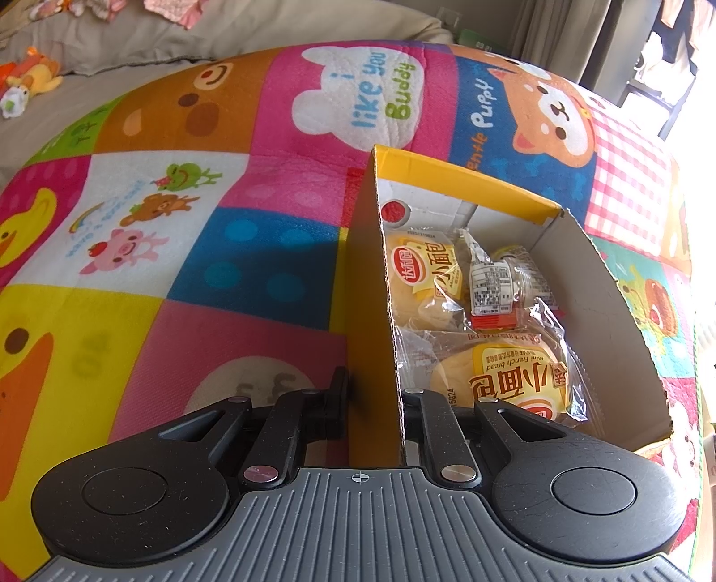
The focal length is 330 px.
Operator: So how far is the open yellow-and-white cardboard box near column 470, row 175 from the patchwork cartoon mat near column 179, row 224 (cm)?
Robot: The distance is about 20.6 centimetres.
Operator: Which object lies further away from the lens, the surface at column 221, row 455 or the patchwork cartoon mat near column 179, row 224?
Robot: Farther: the patchwork cartoon mat near column 179, row 224
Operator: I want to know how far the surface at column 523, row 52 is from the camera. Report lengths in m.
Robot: Roughly 0.617 metres.
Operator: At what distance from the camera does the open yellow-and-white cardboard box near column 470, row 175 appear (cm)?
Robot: The open yellow-and-white cardboard box near column 470, row 175 sits about 19.9 centimetres away.
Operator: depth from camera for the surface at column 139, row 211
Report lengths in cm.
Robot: Close to 23.7 centimetres.
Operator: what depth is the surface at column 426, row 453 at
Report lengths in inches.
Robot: Depth: 2.7 inches.
